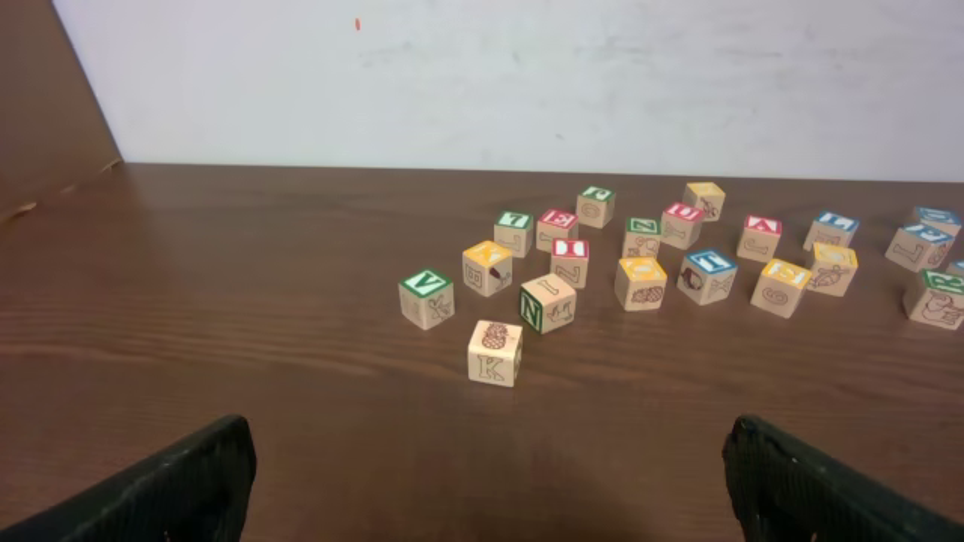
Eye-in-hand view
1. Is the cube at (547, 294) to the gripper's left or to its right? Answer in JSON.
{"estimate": "right"}
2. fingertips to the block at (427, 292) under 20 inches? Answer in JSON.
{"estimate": true}
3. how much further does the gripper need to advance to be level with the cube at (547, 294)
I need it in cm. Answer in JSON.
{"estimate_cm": 24}
